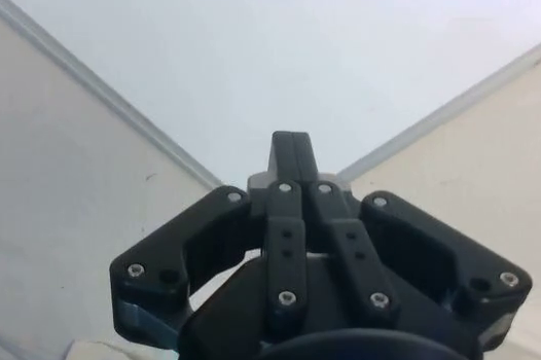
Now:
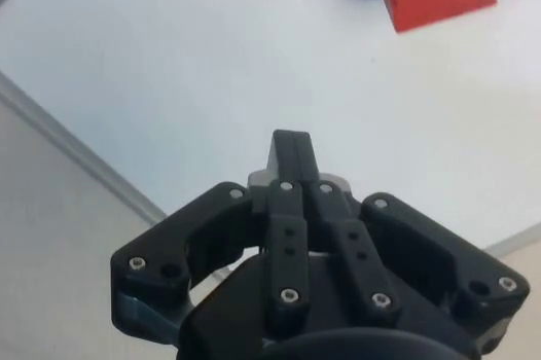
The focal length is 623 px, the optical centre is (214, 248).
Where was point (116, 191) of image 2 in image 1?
[82, 85]
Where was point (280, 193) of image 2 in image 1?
moved
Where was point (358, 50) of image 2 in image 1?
out of view
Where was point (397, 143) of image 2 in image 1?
[320, 26]
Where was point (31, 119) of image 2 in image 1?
[3, 18]
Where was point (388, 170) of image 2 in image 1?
[316, 53]
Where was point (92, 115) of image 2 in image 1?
[53, 11]
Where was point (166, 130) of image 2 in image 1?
[118, 22]
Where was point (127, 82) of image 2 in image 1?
out of view
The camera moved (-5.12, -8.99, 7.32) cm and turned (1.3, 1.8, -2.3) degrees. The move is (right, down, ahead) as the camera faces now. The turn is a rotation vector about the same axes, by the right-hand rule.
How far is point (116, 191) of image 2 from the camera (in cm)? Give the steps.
In image 1: (82, 85)
Lens distortion: small
With the camera's turn undone = (82, 85) rotated by (-1.3, -1.8, 2.3) degrees = (69, 93)
Shift in y = 93 - 191 = -98 px
Pixels from centre = 93 - 248 = -155 px
Depth = (focal length * move down - pixels from centre * move ahead) / shift = (623 * (-8.99) - (-155) * 7.32) / (-98) = (-5600.77 - (-1134.6)) / (-98) = -4466.17 / (-98) = 45.6 cm
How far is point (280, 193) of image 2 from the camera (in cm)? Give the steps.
In image 1: it moved, so can't triangulate
Estimated depth: about 17.8 cm
